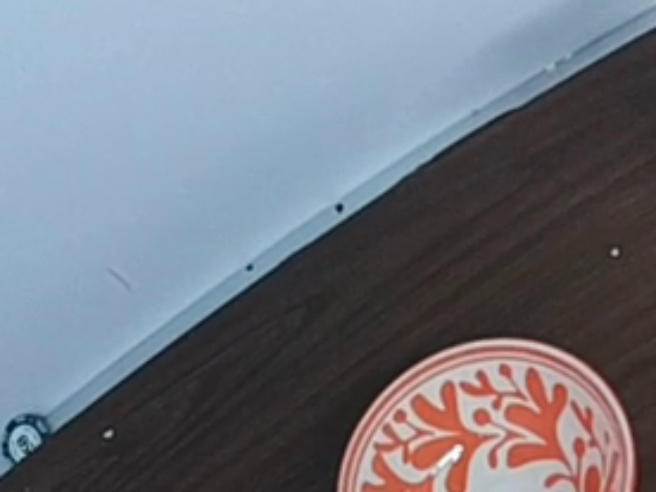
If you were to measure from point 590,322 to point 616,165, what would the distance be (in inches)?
4.06

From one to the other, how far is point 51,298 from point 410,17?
0.27 meters

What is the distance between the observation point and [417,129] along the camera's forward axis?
0.51 m

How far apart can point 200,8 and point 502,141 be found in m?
0.19

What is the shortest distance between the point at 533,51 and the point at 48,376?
38.3 centimetres

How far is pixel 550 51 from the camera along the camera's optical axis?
1.651 feet

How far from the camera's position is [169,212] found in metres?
0.48

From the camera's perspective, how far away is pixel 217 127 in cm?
46.1

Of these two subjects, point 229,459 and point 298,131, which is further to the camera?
point 298,131

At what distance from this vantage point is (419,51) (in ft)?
1.56

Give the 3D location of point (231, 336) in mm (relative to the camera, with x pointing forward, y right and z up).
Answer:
(467, -57, -52)

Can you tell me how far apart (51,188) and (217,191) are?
101mm

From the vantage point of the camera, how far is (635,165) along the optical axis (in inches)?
16.12

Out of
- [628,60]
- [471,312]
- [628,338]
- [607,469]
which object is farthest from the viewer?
[628,60]

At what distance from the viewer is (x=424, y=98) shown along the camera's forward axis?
19.53 inches

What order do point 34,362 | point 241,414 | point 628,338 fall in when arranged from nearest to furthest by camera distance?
point 628,338 < point 241,414 < point 34,362

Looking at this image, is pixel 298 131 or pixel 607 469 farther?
pixel 298 131

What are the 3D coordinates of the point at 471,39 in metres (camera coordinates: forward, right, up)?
(0.481, 0.085, 0.129)

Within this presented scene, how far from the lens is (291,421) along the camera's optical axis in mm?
406

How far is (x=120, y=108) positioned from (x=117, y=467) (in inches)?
7.93

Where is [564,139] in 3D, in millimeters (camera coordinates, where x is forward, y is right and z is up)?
(446, 134, 64)

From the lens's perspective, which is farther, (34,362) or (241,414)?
(34,362)

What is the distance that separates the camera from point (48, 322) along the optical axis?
19.37 inches
